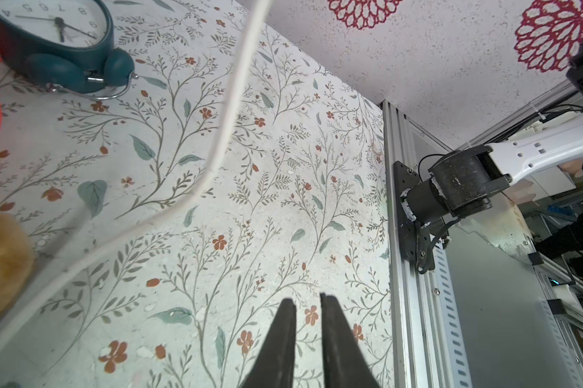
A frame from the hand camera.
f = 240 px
(1) Where do I need to move, side to side and up and down, to be pointing at the white dial @ [54, 35]? I need it in cm. Positive means right and up.
Solution: (-22.3, 9.7)
(2) How far is the white dial @ [54, 35] in front of your fingers, counting only the gripper's forward direction? I need it in cm.
Solution: 16.8
